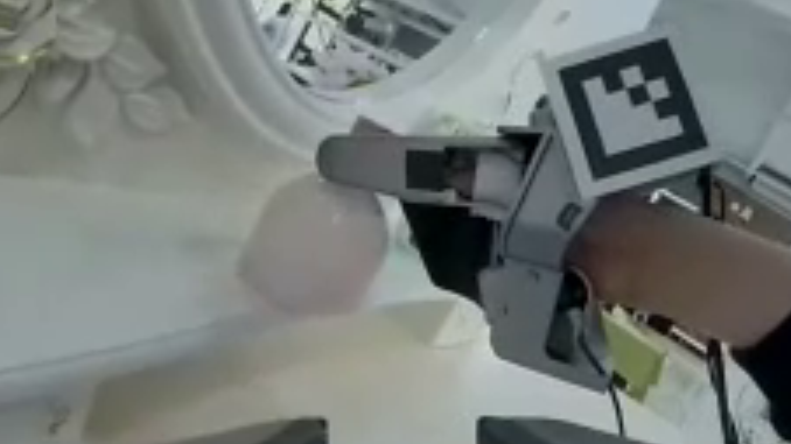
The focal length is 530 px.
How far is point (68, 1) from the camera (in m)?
0.21
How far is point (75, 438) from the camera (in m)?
0.19
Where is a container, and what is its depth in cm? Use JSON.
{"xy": [309, 256], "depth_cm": 27.0}
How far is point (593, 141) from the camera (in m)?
0.21
